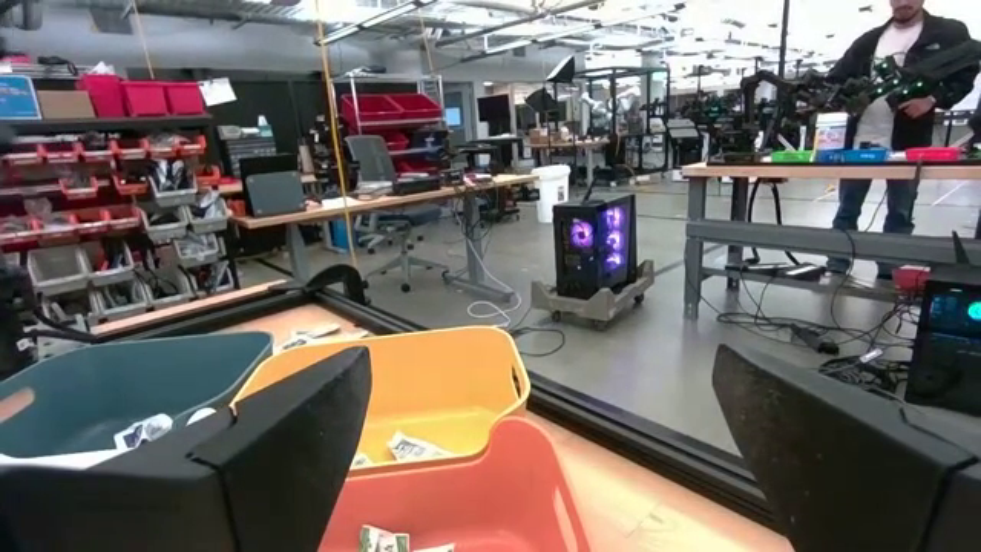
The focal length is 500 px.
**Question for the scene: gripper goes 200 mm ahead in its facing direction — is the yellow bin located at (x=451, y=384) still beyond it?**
yes

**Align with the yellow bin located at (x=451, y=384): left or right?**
left

